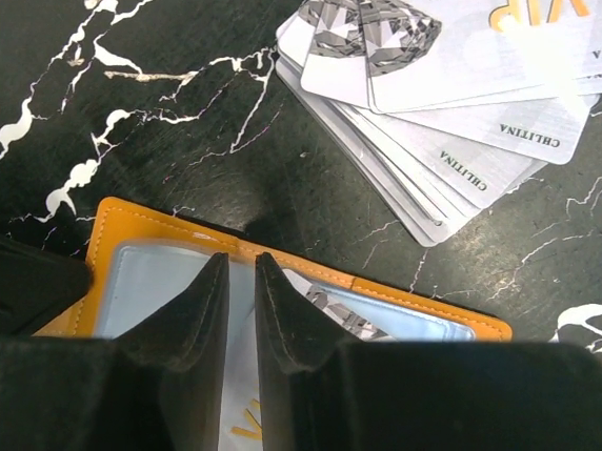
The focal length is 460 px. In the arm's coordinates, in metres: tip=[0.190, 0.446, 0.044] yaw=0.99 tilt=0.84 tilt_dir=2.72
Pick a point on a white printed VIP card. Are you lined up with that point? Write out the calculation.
White printed VIP card: at (492, 19)
Going straight down, the gripper lands at: (251, 250)
Error right in the image ~ 0.076 m
Error up in the image ~ 0.074 m
Image right, in the arm's axes = (cos(yaw), sin(yaw)) = (cos(0.99), sin(0.99)) = (0.549, 0.836)
Image up, in the arm's axes = (-sin(yaw), cos(yaw)) = (-0.836, 0.549)
Move = error right * image right + error up * image up = 0.076 * (0.549, 0.836) + 0.074 * (-0.836, 0.549) = (-0.020, 0.104) m
Goal = tip + move = (0.190, 0.446) + (-0.020, 0.104) = (0.170, 0.550) m
Length of the move = sqrt((-0.020)**2 + 0.104**2) = 0.106 m
Lined up (within 0.02 m)? 0.106 >= 0.02, so no
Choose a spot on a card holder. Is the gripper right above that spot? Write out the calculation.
Card holder: at (128, 225)
Going straight down, the gripper lands at: (251, 250)
Error right in the image ~ -0.049 m
Error up in the image ~ 0.009 m
Image right, in the arm's axes = (cos(yaw), sin(yaw)) = (cos(0.99), sin(0.99)) = (0.549, 0.836)
Image up, in the arm's axes = (-sin(yaw), cos(yaw)) = (-0.836, 0.549)
Move = error right * image right + error up * image up = -0.049 * (0.549, 0.836) + 0.009 * (-0.836, 0.549) = (-0.034, -0.036) m
Goal = tip + move = (0.190, 0.446) + (-0.034, -0.036) = (0.156, 0.410) m
Length of the move = sqrt((-0.034)**2 + (-0.036)**2) = 0.050 m
Lined up (within 0.02 m)? 0.050 >= 0.02, so no
